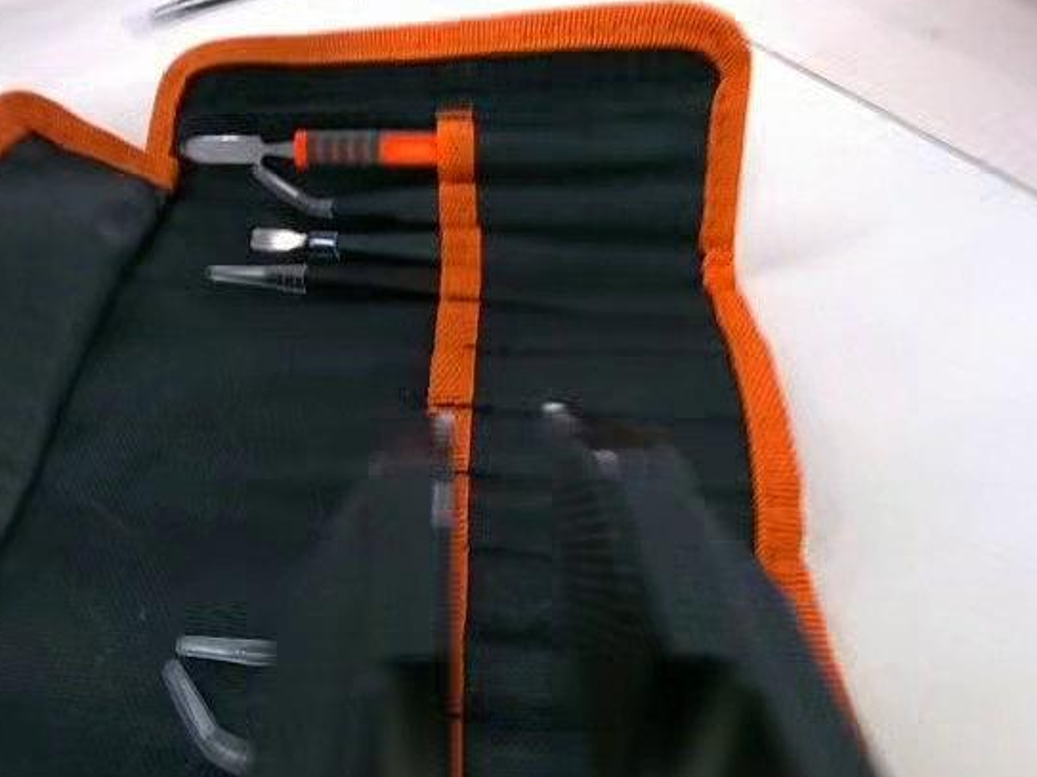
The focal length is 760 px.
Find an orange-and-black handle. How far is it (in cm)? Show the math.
Location: (317, 147)
Endpoints: (295, 149), (436, 149)
Apparent span = 436 − 295 = 141 px
Actual span ≈ 3.8 cm
Depth = focal length × actual span / apparent span = 760 × 3.8 / 141 = 20.5 cm
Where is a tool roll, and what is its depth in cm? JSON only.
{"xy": [92, 449], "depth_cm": 15.2}
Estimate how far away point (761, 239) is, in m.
0.191
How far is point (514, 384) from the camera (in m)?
0.161
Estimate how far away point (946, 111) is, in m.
0.227
